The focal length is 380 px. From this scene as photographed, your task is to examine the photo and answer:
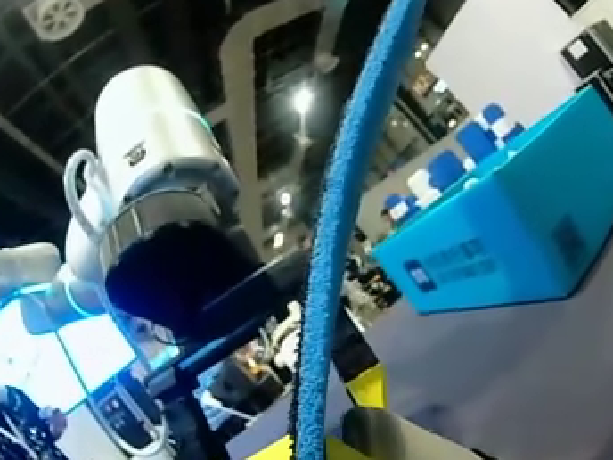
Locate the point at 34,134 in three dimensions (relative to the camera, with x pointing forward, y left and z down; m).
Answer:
(4.018, 3.632, -1.486)

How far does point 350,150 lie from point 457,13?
6.41 metres

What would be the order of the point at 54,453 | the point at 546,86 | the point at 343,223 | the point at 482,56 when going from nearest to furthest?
the point at 343,223 < the point at 54,453 < the point at 546,86 < the point at 482,56

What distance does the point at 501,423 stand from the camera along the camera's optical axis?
0.702 ft

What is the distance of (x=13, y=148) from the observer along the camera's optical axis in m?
3.88

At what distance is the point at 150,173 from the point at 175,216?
85 mm

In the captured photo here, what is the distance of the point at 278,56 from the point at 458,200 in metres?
6.15

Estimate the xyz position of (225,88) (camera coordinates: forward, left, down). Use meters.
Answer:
(5.642, 1.275, -2.309)

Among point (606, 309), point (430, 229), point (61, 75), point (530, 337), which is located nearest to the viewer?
point (606, 309)

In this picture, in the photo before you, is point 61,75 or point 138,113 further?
point 61,75

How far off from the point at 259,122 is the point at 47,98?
12.778ft

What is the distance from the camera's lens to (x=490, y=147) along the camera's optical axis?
3417mm

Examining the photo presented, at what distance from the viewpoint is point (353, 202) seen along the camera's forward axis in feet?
0.25

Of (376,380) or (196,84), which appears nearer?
(376,380)

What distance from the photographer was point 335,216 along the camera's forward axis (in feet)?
0.25

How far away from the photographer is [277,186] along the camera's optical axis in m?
7.34

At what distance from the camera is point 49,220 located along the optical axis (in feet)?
16.68

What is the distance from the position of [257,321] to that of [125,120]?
7.72 inches

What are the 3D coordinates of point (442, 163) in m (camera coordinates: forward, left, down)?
(4.182, -1.582, -0.830)

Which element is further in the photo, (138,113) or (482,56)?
(482,56)

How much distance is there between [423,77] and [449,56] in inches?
31.82

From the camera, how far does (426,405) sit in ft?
1.05

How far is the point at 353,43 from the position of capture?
20.748 ft
